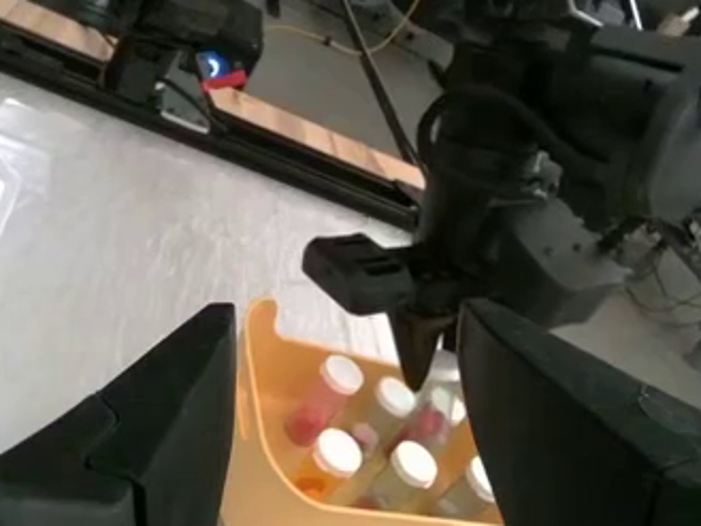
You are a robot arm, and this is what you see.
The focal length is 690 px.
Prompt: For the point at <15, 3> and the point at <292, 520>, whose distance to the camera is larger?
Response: point at <15, 3>

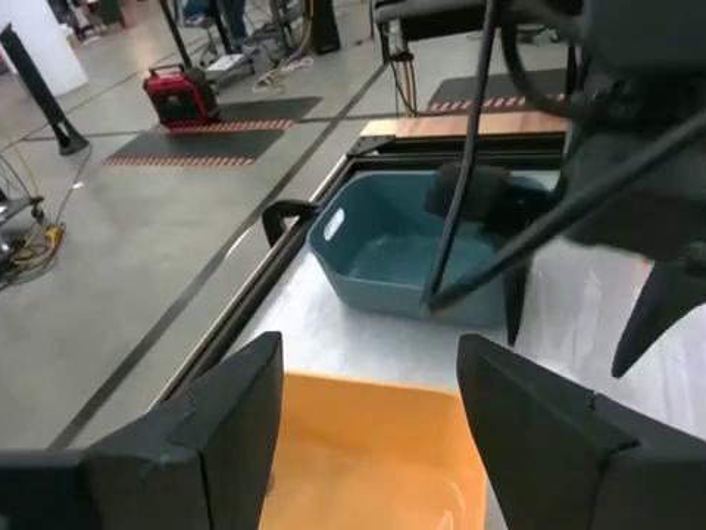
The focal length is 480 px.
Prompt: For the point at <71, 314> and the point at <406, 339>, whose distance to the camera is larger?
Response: point at <71, 314>

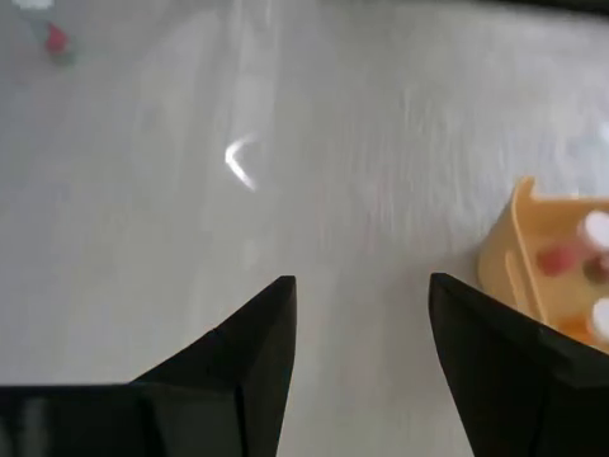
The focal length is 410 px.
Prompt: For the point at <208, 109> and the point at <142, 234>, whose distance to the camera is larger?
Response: point at <208, 109>

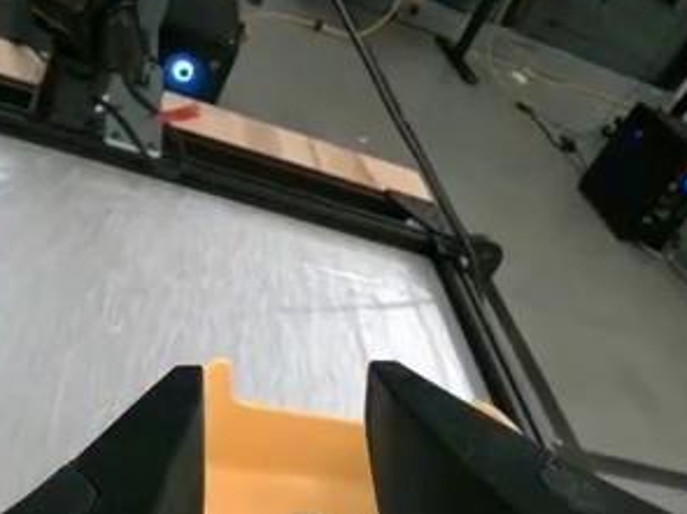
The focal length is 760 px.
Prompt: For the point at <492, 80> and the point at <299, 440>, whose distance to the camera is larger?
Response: point at <492, 80>

